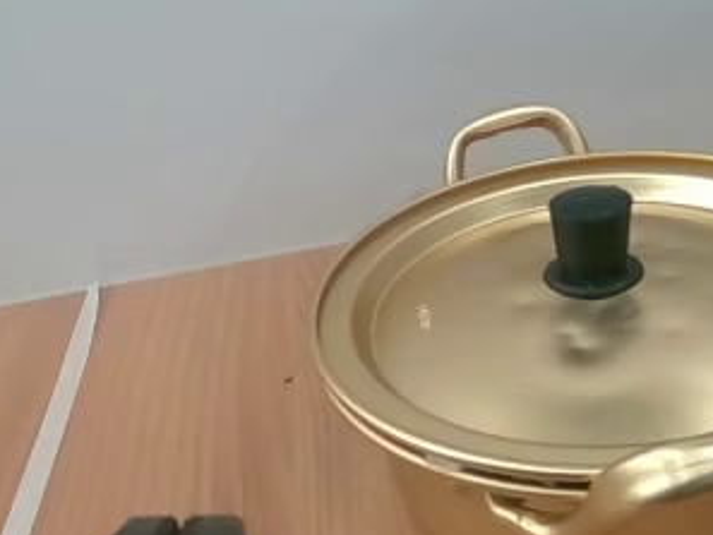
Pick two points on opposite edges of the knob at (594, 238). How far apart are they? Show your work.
Actual size ≈ 3.2 cm
Edge pixels: (594, 185), (594, 298)
Size in the image = 298 - 185 = 113 px
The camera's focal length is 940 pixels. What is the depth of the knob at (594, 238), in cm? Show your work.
Depth = focal length × actual size / size in the image = 940 × 3.2 / 113 = 26.6 cm
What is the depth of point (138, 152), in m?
0.467
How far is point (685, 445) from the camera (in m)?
0.186
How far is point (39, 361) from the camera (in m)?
0.456
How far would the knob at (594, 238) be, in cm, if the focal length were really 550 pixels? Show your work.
Depth = focal length × actual size / size in the image = 550 × 3.2 / 113 = 15.6 cm
